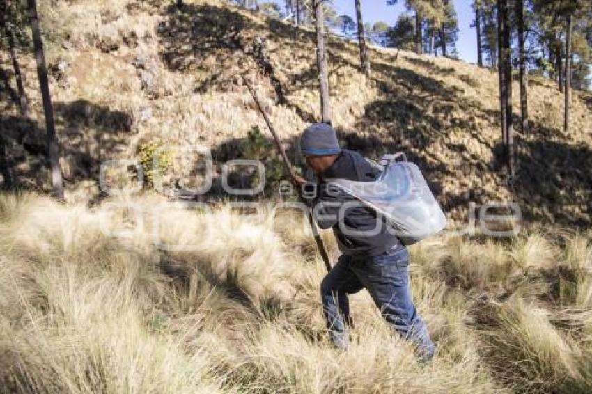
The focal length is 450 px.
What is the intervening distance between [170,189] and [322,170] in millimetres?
10839

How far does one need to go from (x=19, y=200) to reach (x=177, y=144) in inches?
298

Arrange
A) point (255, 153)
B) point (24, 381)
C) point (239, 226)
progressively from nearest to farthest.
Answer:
point (24, 381) → point (239, 226) → point (255, 153)

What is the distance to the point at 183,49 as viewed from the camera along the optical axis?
1861 cm

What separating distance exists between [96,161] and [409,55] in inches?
976

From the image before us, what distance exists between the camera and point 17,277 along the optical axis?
381 centimetres

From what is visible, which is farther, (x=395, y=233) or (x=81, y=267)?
(x=81, y=267)

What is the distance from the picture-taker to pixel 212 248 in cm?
604

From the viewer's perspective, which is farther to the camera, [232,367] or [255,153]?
[255,153]

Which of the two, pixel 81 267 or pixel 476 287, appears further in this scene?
pixel 476 287

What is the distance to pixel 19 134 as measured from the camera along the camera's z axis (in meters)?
13.7

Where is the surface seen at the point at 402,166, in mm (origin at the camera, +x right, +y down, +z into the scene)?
(695, -198, 2918)

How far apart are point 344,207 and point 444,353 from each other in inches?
57.6

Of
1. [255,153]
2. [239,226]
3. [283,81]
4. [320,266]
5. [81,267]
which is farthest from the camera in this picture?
[283,81]

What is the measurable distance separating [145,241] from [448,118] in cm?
1699

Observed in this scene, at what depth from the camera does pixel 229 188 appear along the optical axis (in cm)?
1327

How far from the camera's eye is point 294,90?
17578 millimetres

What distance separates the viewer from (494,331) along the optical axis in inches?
146

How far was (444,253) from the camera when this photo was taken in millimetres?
6062

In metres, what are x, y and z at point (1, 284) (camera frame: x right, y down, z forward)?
(-2.26, 0.67, 3.42)

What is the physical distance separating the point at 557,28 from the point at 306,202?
22391 millimetres

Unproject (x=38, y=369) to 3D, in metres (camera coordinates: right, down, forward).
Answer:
(-1.28, 0.86, 2.21)

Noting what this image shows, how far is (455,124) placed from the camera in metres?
19.6
